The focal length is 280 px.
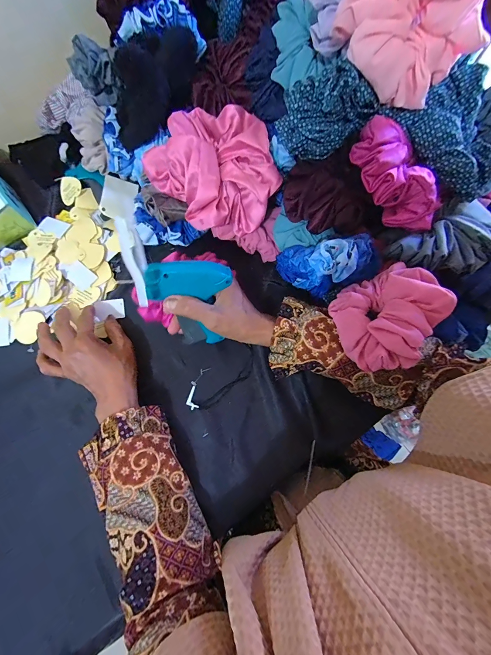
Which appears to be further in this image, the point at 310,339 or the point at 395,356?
the point at 310,339

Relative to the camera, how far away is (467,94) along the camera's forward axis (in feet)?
0.97

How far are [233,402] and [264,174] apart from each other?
0.29 metres

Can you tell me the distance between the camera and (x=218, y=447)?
361 mm

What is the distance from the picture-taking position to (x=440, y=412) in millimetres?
286

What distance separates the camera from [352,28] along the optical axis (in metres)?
0.26

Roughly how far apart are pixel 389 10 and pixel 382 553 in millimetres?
451

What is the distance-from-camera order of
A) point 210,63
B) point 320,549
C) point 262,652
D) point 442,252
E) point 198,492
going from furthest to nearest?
1. point 210,63
2. point 198,492
3. point 442,252
4. point 320,549
5. point 262,652

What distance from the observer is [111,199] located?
0.43 m

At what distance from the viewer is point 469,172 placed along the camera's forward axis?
0.977 ft

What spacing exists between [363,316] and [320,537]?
0.22 m

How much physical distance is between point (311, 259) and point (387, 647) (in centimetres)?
31.2

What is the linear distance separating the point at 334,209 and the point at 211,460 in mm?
343

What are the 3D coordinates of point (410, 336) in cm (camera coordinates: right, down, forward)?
(16.4, 0.9, 27.8)

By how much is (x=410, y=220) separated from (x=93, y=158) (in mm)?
470

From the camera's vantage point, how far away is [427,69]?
268 mm

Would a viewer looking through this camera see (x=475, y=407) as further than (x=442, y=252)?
No

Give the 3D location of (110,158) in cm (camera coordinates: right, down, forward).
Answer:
(-21.0, -26.3, 43.4)

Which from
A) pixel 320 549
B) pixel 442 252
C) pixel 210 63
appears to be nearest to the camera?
pixel 320 549

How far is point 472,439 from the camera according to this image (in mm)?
246

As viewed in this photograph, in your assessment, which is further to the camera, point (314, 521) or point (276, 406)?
point (276, 406)

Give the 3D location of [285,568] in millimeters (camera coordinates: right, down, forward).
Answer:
(33, 201, 233)

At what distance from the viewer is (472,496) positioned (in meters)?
0.20
